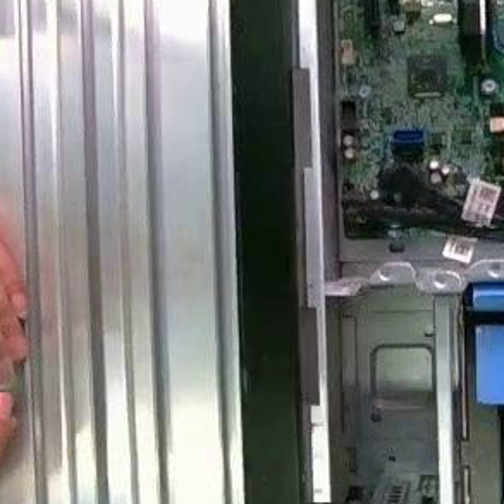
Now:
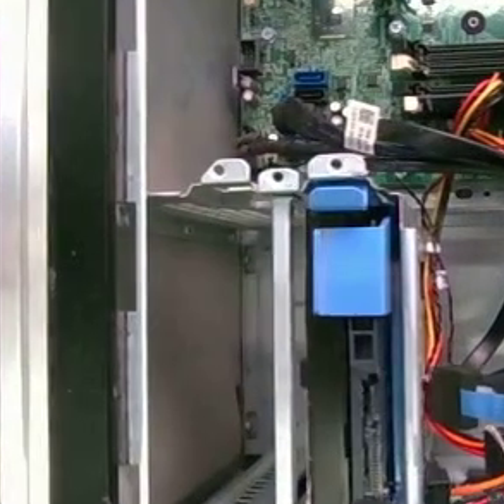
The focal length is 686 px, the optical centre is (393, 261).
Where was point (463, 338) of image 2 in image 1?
out of view
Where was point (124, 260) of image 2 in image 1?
[308, 359]
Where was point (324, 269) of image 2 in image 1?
[485, 362]
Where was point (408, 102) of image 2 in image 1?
out of view
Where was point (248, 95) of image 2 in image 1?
[349, 153]
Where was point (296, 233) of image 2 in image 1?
[454, 326]
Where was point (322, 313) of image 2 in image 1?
[484, 402]
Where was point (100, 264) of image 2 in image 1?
[289, 365]
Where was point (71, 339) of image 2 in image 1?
[264, 433]
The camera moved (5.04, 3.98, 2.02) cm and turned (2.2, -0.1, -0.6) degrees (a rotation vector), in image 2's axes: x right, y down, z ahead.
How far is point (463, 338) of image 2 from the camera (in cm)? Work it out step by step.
In image 1: out of view, so can't triangulate
Estimated depth: about 35.4 cm
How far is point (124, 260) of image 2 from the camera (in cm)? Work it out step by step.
In image 1: (308, 359)
Lens distortion: small
Corrected for the turn = (308, 359) rotated by (-2.2, 0.1, 0.6) degrees = (308, 385)
Disparity in x = 308 - 124 = 184 px
Pixels from centre = 308 - 393 = -85 px
Depth = (focal length * move right - pixels from centre * move ahead) / disparity = (686 * 5.04 - (-85) * 2.02) / 184 = (3457.44 - (-171.7)) / 184 = 3629.14 / 184 = 19.7 cm
